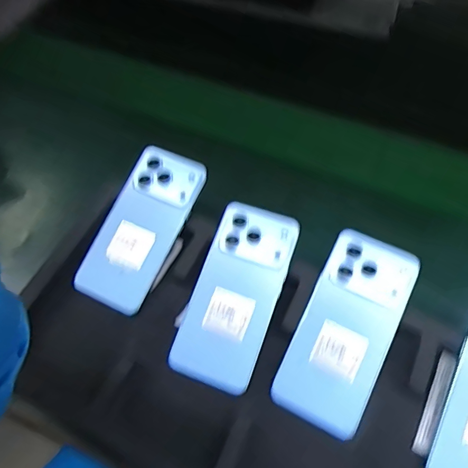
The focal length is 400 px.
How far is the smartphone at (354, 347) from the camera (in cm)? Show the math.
Edge pixels: (384, 242), (309, 423)
Physical size across the line of sight ≈ 17.0 cm
Size in pixels = √((384 − 309)² + (423 − 242)²) = 196 px
Distance from the camera = focal length × physical size ÷ size in pixels = 400 × 17.0 ÷ 196 = 34.7 cm
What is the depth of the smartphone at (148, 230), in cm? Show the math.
Edge pixels: (180, 155), (101, 303)
Physical size across the line of sight ≈ 17.0 cm
Size in pixels = √((180 − 101)² + (303 − 155)²) = 168 px
Distance from the camera = focal length × physical size ÷ size in pixels = 400 × 17.0 ÷ 168 = 40.5 cm
